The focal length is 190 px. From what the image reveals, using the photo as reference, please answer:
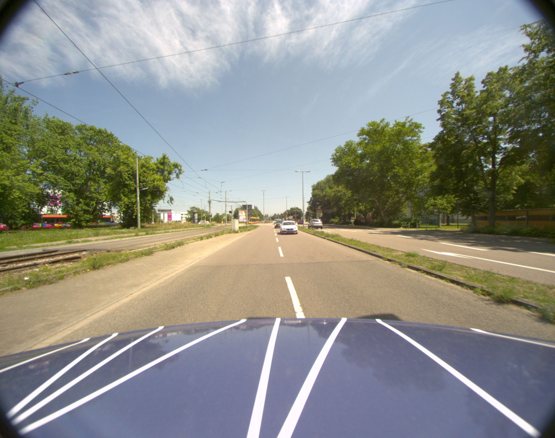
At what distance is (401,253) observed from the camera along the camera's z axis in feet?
29.5

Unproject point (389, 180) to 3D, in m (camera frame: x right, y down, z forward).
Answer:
(19.04, -7.03, 33.49)

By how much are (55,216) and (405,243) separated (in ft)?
225

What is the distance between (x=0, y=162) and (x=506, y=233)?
49372 mm

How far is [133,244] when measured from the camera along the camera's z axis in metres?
13.3

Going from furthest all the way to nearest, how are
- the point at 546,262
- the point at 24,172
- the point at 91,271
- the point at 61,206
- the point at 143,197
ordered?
the point at 61,206, the point at 143,197, the point at 24,172, the point at 546,262, the point at 91,271

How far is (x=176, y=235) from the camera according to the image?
22.0 metres

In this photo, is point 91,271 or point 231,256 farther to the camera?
point 231,256

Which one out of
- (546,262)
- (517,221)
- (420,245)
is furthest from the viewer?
(517,221)

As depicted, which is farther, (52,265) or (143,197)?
(143,197)

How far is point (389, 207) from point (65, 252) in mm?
49166

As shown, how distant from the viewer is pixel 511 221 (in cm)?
1933

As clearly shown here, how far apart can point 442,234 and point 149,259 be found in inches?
978

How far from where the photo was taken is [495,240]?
47.5 feet

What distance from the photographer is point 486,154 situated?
17.1 meters

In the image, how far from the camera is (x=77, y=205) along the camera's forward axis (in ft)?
101

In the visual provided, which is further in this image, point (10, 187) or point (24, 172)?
point (24, 172)

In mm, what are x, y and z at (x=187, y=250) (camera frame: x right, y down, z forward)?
(-5182, 1641, 11044)

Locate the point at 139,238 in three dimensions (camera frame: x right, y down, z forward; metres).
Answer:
(-12.59, 1.61, 17.69)

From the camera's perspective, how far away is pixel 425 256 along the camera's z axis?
8399 mm

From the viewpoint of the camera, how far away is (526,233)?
49.0 feet

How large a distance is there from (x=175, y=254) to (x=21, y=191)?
2570 centimetres

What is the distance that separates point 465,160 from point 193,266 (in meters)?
23.8
